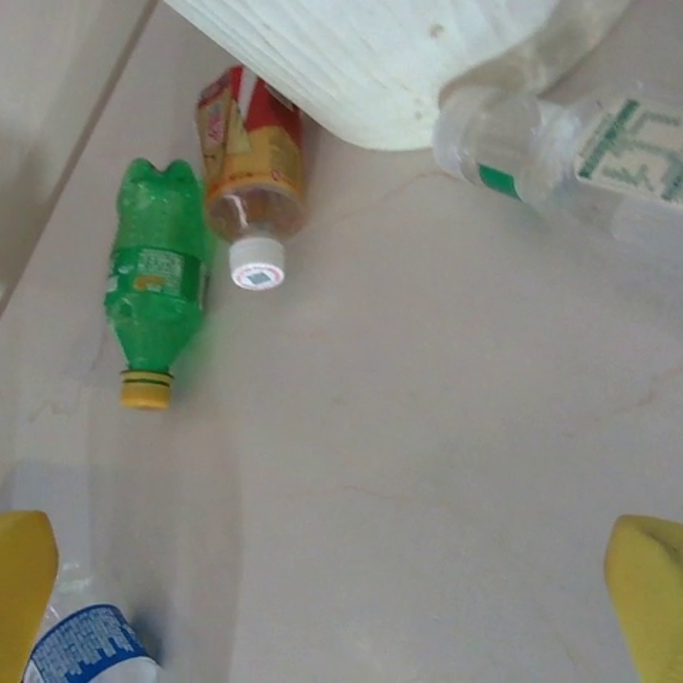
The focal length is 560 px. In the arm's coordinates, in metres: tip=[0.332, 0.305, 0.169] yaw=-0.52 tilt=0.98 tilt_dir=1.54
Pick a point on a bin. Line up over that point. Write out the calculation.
Bin: at (369, 56)
Spot straight below the gripper: (562, 547)
Error right in the picture ≈ -0.032 m
Error up in the picture ≈ 0.193 m
Picture right, in the arm's axes = (cos(yaw), sin(yaw)) = (cos(-0.52), sin(-0.52)) = (0.868, -0.497)
Picture up, in the arm's axes = (-sin(yaw), cos(yaw)) = (0.497, 0.868)
Move = error right * picture right + error up * picture up = -0.032 * (0.868, -0.497) + 0.193 * (0.497, 0.868) = (0.068, 0.183) m
Target = tip + move = (0.332, 0.305) + (0.068, 0.183) = (0.400, 0.488) m
Distance to move = sqrt(0.068^2 + 0.183^2) = 0.195 m
Lined up before moving (within 0.02 m)? 0.195 >= 0.02, so no
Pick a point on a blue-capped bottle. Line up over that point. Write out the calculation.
Blue-capped bottle: at (93, 648)
Spot straight below the gripper: (562, 547)
Error right in the picture ≈ -0.230 m
Error up in the picture ≈ -0.052 m
Picture right, in the arm's axes = (cos(yaw), sin(yaw)) = (cos(-0.52), sin(-0.52)) = (0.868, -0.497)
Picture up, in the arm's axes = (-sin(yaw), cos(yaw)) = (0.497, 0.868)
Move = error right * picture right + error up * picture up = -0.230 * (0.868, -0.497) + (-0.052) * (0.497, 0.868) = (-0.225, 0.069) m
Target = tip + move = (0.332, 0.305) + (-0.225, 0.069) = (0.107, 0.374) m
Distance to move = sqrt((-0.225)^2 + 0.069^2) = 0.235 m
Lined up before moving (within 0.02 m)? 0.235 >= 0.02, so no
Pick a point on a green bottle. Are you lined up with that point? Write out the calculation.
Green bottle: at (160, 285)
Spot straight below the gripper: (562, 547)
Error right in the picture ≈ -0.202 m
Error up in the picture ≈ 0.148 m
Picture right, in the arm's axes = (cos(yaw), sin(yaw)) = (cos(-0.52), sin(-0.52)) = (0.868, -0.497)
Picture up, in the arm's axes = (-sin(yaw), cos(yaw)) = (0.497, 0.868)
Move = error right * picture right + error up * picture up = -0.202 * (0.868, -0.497) + 0.148 * (0.497, 0.868) = (-0.102, 0.229) m
Target = tip + move = (0.332, 0.305) + (-0.102, 0.229) = (0.230, 0.534) m
Distance to move = sqrt((-0.102)^2 + 0.229^2) = 0.251 m
Lined up (within 0.02 m)? 0.251 >= 0.02, so no
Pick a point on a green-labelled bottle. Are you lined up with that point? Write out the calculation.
Green-labelled bottle: at (626, 170)
Spot straight below the gripper: (562, 547)
Error right in the picture ≈ 0.049 m
Error up in the picture ≈ 0.113 m
Picture right, in the arm's axes = (cos(yaw), sin(yaw)) = (cos(-0.52), sin(-0.52)) = (0.868, -0.497)
Picture up, in the arm's axes = (-sin(yaw), cos(yaw)) = (0.497, 0.868)
Move = error right * picture right + error up * picture up = 0.049 * (0.868, -0.497) + 0.113 * (0.497, 0.868) = (0.099, 0.074) m
Target = tip + move = (0.332, 0.305) + (0.099, 0.074) = (0.431, 0.379) m
Distance to move = sqrt(0.099^2 + 0.074^2) = 0.124 m
Lined up (within 0.02 m)? 0.124 >= 0.02, so no
